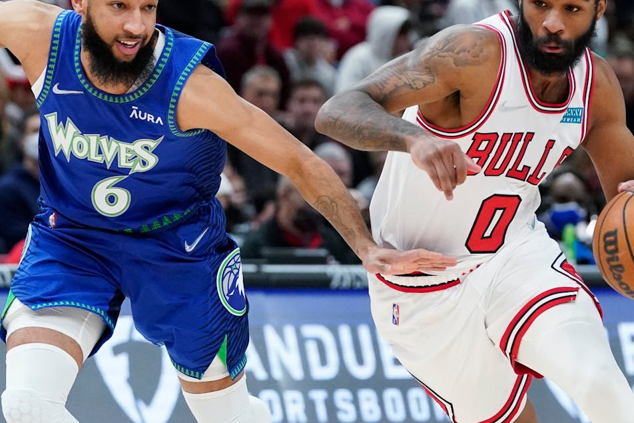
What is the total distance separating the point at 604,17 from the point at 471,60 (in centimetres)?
1611

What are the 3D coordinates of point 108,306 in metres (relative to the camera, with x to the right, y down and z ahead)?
(-0.75, 0.34, 9.85)

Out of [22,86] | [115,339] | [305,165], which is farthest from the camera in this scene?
[22,86]

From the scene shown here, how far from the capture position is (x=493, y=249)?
9.83 m

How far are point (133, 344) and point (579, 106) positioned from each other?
384cm

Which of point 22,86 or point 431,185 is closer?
point 431,185

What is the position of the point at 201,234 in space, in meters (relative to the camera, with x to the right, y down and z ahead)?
(-0.43, 0.08, 10.07)

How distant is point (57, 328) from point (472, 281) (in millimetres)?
1483

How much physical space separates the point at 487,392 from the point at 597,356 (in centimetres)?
90

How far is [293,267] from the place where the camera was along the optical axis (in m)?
13.4

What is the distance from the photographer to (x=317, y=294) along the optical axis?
1346 cm

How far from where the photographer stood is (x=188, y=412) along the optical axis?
1287 cm

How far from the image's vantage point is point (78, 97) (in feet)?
31.5

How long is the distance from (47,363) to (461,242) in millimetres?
1598

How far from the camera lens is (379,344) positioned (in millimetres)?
13508

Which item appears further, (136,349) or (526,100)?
(136,349)

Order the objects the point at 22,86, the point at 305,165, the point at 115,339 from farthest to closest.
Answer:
the point at 22,86 > the point at 115,339 > the point at 305,165

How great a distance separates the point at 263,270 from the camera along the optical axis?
13.4 m

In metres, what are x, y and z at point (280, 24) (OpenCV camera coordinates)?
(-0.31, -1.54, 22.65)

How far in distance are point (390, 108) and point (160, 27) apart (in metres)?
1.15

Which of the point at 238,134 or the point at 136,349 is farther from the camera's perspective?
the point at 136,349

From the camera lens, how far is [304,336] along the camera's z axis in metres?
13.3

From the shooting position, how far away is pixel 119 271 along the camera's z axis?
9.98 meters
